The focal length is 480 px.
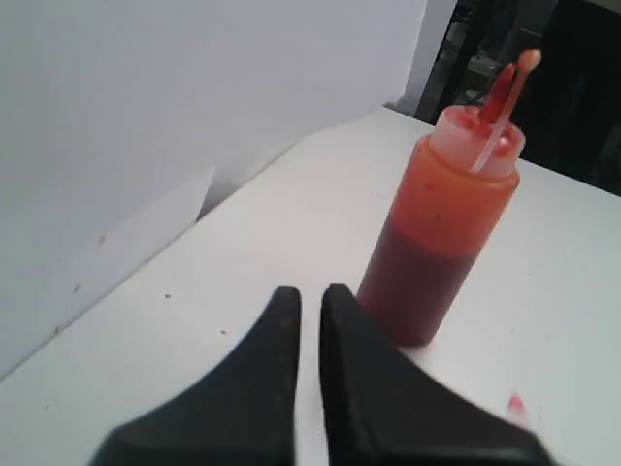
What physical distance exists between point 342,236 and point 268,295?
0.395 ft

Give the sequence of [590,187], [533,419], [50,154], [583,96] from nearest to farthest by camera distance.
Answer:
[50,154] → [533,419] → [590,187] → [583,96]

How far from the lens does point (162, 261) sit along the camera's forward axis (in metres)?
0.391

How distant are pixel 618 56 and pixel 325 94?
7.720 feet

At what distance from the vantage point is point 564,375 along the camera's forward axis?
0.395 metres

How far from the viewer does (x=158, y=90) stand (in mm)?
218

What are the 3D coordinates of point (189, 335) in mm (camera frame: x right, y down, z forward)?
(-84, 87, 338)

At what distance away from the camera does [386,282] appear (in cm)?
34.1

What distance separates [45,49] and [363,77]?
0.148 meters

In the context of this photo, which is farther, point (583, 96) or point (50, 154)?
point (583, 96)

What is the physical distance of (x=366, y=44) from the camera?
245 millimetres

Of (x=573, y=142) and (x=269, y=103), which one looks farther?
(x=573, y=142)

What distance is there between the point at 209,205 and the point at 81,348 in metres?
0.192

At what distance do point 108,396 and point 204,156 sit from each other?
158 millimetres

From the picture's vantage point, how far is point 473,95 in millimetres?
3395

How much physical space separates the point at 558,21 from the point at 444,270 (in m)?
2.281

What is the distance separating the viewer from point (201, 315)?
357mm

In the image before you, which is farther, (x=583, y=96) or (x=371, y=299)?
(x=583, y=96)

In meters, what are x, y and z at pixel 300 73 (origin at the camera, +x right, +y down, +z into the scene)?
(-0.004, -0.070, 0.243)

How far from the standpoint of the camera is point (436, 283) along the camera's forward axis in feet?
1.049

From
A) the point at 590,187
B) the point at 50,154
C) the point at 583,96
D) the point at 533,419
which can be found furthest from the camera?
the point at 583,96

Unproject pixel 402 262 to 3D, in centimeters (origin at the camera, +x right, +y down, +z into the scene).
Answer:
(6.4, 3.5, 32.5)

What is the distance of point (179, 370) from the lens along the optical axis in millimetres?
314
